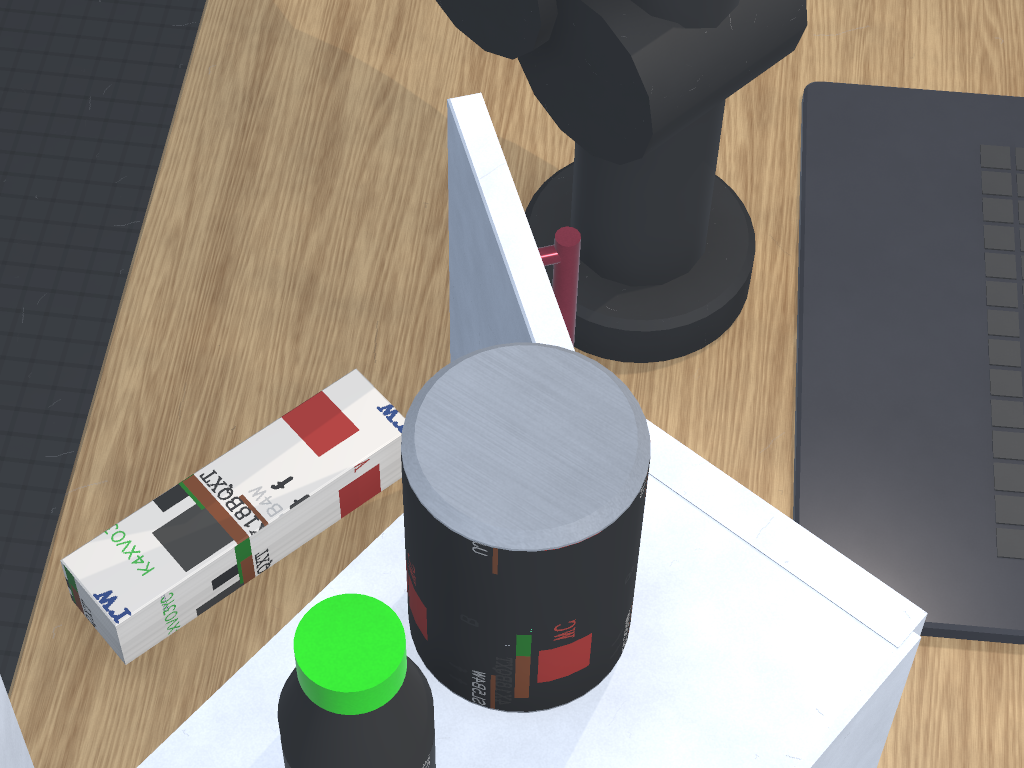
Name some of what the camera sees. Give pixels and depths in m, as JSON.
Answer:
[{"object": "can", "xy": [522, 523], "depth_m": 0.634}]

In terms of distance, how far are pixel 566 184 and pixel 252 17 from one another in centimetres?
23.7

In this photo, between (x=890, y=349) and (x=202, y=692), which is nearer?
(x=202, y=692)

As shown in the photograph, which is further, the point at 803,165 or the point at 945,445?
the point at 803,165

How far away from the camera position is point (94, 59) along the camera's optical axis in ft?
7.054

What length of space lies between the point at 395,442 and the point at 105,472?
0.486 ft

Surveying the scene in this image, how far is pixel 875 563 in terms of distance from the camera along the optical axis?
1055mm

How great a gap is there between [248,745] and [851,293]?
0.534m

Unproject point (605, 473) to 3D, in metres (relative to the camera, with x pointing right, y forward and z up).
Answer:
(0.027, 0.645, -0.026)

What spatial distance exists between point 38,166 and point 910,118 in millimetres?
1078

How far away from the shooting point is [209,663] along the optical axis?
1032 millimetres

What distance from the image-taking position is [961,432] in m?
1.099

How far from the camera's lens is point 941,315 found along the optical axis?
44.95 inches

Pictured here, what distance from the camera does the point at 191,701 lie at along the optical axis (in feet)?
3.347

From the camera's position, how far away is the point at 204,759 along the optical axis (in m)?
0.710

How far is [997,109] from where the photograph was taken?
1.226m

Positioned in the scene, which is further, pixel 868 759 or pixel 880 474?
pixel 880 474

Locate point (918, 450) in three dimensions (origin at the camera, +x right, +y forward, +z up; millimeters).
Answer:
(201, 1093, -33)
